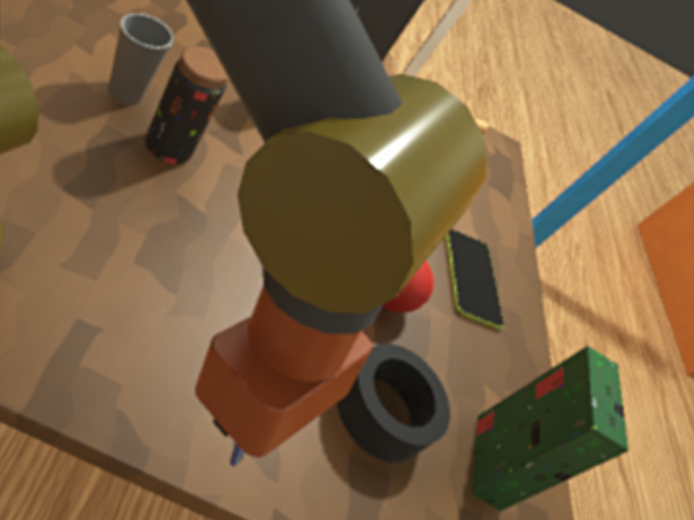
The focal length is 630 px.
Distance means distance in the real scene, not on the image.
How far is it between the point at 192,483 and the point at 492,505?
336mm

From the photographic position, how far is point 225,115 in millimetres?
899

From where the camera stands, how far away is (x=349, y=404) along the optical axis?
2.258 ft

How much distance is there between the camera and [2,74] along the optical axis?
0.432 m

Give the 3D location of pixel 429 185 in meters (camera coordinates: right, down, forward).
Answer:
(0.034, -0.032, 0.272)

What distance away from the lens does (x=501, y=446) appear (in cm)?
73.1

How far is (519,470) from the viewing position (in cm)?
68.7

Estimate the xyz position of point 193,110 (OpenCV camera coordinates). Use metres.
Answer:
(-0.180, -0.177, 0.714)

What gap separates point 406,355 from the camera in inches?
29.00

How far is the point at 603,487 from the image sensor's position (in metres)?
2.049

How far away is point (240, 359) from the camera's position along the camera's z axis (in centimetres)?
35.4

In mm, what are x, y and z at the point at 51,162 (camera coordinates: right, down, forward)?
(-344, -112, 688)

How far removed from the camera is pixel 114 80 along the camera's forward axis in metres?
0.780
